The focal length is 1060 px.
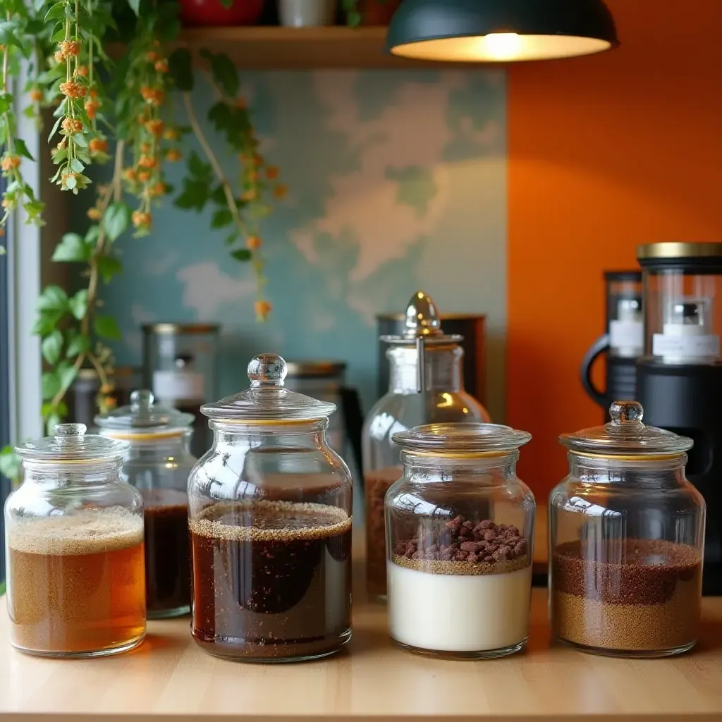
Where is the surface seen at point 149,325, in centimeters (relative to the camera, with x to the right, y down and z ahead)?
(-36, -6, 182)

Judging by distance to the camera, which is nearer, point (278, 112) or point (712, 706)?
point (712, 706)

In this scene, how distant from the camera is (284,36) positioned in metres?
1.70

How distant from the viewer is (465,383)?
175 centimetres

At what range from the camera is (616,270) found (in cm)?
186

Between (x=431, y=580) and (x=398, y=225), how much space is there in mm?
995

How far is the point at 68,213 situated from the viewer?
193 cm

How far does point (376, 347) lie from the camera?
196 cm

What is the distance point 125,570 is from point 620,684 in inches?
19.6

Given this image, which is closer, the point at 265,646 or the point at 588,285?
the point at 265,646

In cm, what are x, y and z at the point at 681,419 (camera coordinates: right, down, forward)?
(39, 7, 129)

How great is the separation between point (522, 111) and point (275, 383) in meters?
1.01

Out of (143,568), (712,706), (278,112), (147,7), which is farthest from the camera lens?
(278,112)

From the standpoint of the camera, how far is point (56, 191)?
6.18ft

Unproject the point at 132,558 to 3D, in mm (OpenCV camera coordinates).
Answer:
(-234, 202, 1088)

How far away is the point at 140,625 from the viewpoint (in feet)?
3.63

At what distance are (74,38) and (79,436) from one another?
46 centimetres

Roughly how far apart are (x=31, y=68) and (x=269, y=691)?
1.03 metres

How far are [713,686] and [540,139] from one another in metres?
1.17

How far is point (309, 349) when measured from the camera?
1962mm

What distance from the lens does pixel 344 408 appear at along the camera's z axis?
5.79ft

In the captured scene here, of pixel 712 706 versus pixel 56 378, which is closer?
pixel 712 706

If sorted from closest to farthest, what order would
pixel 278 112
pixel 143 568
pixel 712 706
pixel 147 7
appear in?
pixel 712 706, pixel 143 568, pixel 147 7, pixel 278 112
